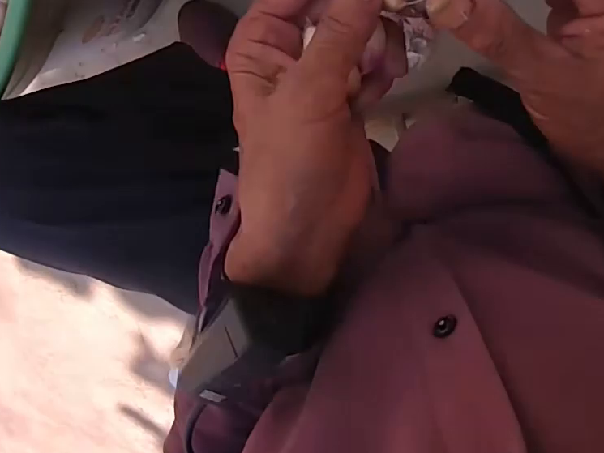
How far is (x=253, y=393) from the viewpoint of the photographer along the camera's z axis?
10.64 inches

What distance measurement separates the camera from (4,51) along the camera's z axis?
30.3 cm

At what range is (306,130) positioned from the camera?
0.18 m

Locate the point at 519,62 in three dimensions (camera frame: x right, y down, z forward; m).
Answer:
(0.079, -0.058, 0.161)

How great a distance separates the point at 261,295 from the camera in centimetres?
20.8

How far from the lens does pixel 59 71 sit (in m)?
0.72

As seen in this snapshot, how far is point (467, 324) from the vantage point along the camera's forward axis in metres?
0.21

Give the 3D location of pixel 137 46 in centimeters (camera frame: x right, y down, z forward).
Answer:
(-25.8, -26.4, 69.7)

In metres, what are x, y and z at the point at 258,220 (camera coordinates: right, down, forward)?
(-0.018, -0.002, 0.209)

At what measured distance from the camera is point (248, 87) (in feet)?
0.66

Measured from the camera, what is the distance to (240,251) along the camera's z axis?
0.740ft

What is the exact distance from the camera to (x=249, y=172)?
20.7 cm
